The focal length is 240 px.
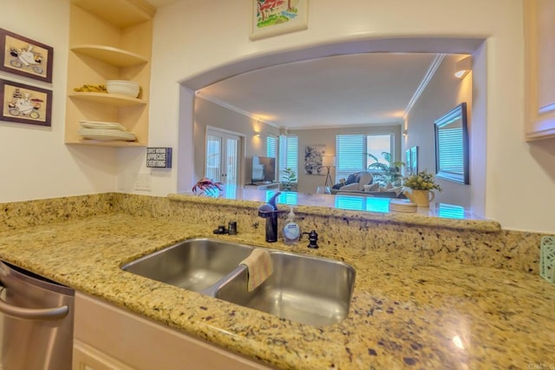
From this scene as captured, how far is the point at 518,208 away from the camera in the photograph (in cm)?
94

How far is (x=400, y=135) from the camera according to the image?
22.8 ft

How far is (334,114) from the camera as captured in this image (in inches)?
237

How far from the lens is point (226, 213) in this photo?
1436 mm

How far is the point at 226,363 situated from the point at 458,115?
251cm

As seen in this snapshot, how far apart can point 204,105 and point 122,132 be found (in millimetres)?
3400

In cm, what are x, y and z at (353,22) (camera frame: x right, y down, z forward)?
(36, -78, 115)

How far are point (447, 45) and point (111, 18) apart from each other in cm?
212

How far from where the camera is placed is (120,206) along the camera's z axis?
5.90ft

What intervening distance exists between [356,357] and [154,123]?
1.76 meters

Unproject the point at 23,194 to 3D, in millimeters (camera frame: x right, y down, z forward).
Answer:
(-1454, 52, 1371)

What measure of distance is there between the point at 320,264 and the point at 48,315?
100 cm

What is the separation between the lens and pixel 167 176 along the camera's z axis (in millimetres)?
1652

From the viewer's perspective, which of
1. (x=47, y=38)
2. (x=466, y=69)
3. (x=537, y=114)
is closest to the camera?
(x=537, y=114)

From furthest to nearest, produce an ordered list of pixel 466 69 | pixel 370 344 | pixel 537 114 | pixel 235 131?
1. pixel 235 131
2. pixel 466 69
3. pixel 537 114
4. pixel 370 344

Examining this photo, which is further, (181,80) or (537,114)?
(181,80)

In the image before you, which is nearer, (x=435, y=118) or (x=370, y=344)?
(x=370, y=344)

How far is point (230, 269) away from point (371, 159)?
6.74 m

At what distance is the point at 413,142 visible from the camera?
15.1ft

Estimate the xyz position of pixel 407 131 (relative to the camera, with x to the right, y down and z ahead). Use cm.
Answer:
(299, -123, 552)

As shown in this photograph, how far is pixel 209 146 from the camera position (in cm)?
493

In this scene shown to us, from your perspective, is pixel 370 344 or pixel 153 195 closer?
pixel 370 344

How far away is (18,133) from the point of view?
4.37ft
